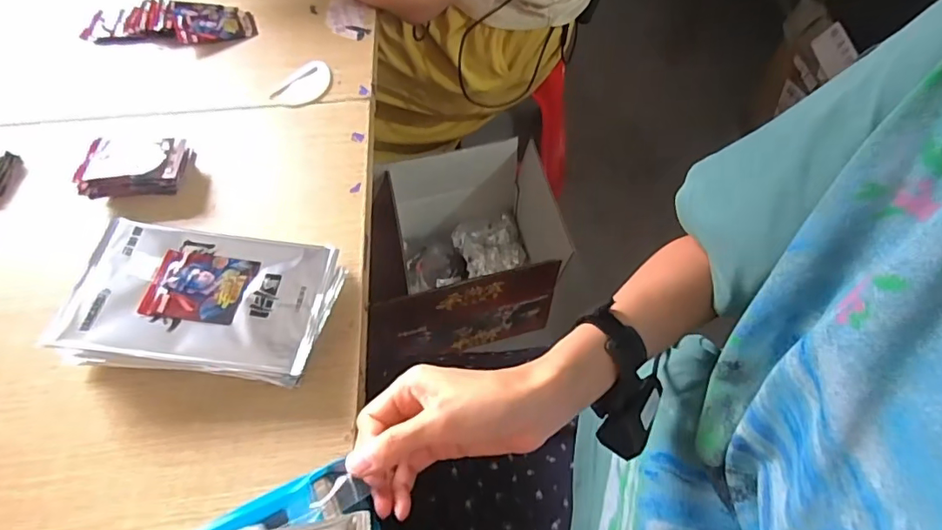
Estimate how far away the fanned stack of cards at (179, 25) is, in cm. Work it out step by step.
Edges: (83, 29), (257, 33)
True span ≈ 21.6 cm
Span in pixels = √((257 - 83)² + (33 - 29)²) = 174 px
Focal length ≈ 510 px
Distance = focal length · true span / span in pixels = 510 · 21.6 / 174 = 63.3 cm
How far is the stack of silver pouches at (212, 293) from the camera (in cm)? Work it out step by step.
Edges: (74, 287), (326, 322)
True span ≈ 20.1 cm
Span in pixels = √((326 - 74)² + (322 - 287)²) = 254 px
Distance = focal length · true span / span in pixels = 510 · 20.1 / 254 = 40.4 cm
